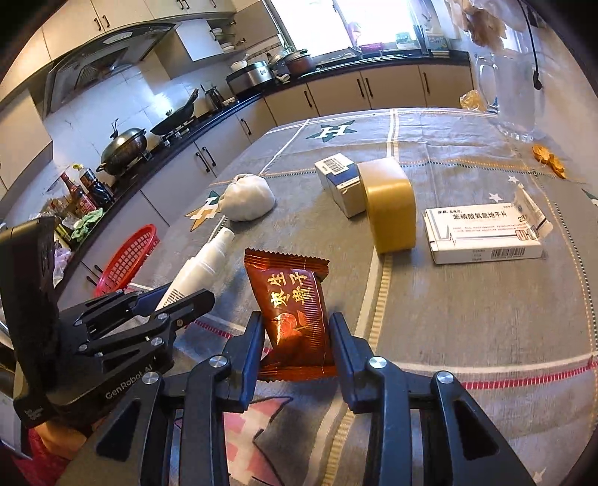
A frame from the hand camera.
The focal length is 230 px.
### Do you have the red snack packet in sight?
yes

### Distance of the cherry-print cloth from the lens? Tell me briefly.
I can't spot any cherry-print cloth.

